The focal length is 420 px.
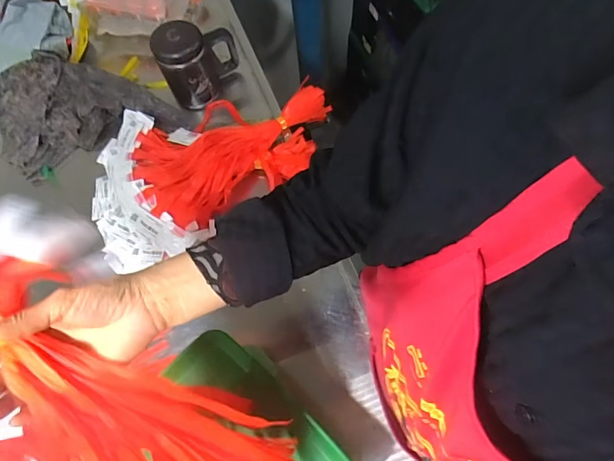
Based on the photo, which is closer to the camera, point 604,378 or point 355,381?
point 604,378

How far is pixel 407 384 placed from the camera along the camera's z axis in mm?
365

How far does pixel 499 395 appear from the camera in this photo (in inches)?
9.39

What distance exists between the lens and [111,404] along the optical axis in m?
0.368

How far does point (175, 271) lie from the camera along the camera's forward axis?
39.3 centimetres

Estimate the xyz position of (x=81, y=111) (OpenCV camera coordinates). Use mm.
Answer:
(-431, -228, 810)

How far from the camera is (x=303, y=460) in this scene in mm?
535

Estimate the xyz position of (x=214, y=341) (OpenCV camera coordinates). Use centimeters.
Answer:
(-12.5, 15.0, 57.1)

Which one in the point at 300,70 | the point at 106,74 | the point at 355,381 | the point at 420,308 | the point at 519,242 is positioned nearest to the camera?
the point at 519,242

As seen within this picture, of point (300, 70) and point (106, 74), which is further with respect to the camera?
point (300, 70)

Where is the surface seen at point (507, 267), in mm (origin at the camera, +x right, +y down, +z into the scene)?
(112, 21, 231)

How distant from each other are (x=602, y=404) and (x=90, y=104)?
34.72 inches

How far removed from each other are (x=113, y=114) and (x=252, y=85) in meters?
0.297

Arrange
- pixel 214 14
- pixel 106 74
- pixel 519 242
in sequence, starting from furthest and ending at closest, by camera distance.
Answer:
pixel 214 14
pixel 106 74
pixel 519 242

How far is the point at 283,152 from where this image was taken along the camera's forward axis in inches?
29.97

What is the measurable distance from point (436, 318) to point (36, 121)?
2.791 feet

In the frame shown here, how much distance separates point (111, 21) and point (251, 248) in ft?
2.506

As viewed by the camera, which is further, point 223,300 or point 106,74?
point 106,74

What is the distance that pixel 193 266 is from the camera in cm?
39.5

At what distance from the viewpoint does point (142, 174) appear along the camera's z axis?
0.755 metres

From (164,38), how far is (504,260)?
0.723 m

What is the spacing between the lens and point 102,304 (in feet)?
1.174

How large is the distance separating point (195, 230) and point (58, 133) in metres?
0.366
